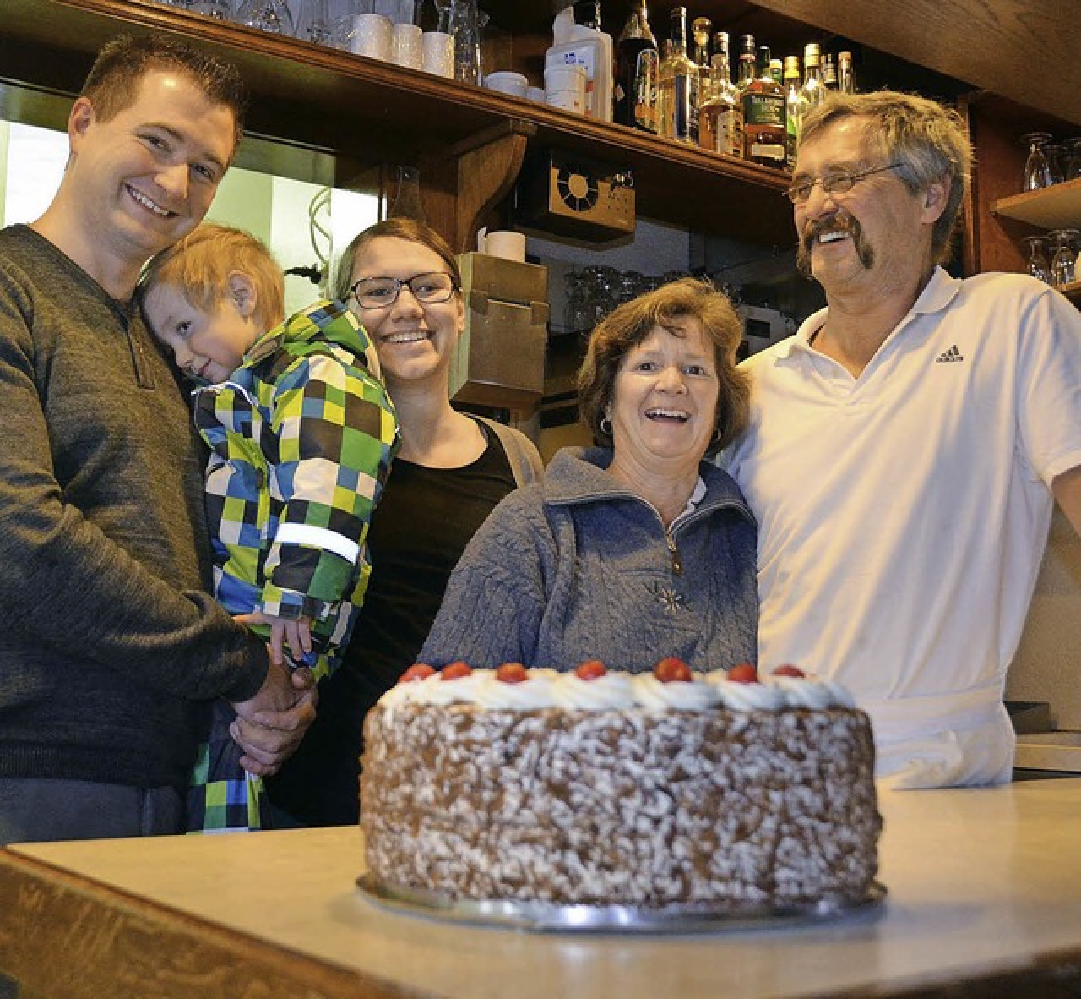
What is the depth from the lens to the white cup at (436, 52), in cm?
292.4
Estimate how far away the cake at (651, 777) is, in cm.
86.6
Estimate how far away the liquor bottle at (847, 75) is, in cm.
368.9
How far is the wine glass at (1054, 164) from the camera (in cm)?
363.0
